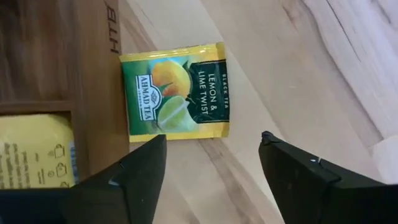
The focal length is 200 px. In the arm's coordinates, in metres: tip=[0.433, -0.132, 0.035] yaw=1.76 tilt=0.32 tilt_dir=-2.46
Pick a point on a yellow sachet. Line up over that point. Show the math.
Yellow sachet: at (31, 149)
Going straight down, the gripper lands at: (220, 131)
Gap right in the image ≈ -0.089 m
Gap up in the image ≈ 0.000 m
Image right, in the arm's axes = (cos(yaw), sin(yaw)) = (cos(1.76), sin(1.76)) = (-0.188, 0.982)
Image up, in the arm's axes = (-sin(yaw), cos(yaw)) = (-0.982, -0.188)
Move = gap right × image right + gap up × image up = -0.089 × (-0.188, 0.982) + 0.000 × (-0.982, -0.188) = (0.017, -0.087) m
Target = tip + move = (0.433, -0.132) + (0.017, -0.087) = (0.450, -0.219) m
Length of the move = √(0.017² + (-0.087)²) = 0.089 m
Lined up to begin with (within 0.02 m)? 0.089 ≥ 0.02, so no
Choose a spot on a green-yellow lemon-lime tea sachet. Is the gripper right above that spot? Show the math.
Green-yellow lemon-lime tea sachet: at (174, 93)
Going straight down, the gripper lands at: (220, 131)
Gap right in the image ≈ -0.034 m
Gap up in the image ≈ 0.027 m
Image right, in the arm's axes = (cos(yaw), sin(yaw)) = (cos(1.76), sin(1.76)) = (-0.188, 0.982)
Image up, in the arm's axes = (-sin(yaw), cos(yaw)) = (-0.982, -0.188)
Move = gap right × image right + gap up × image up = -0.034 × (-0.188, 0.982) + 0.027 × (-0.982, -0.188) = (-0.020, -0.038) m
Target = tip + move = (0.433, -0.132) + (-0.020, -0.038) = (0.413, -0.170) m
Length of the move = √((-0.020)² + (-0.038)²) = 0.043 m
Lined up (within 0.02 m)? 0.043 ≥ 0.02, so no
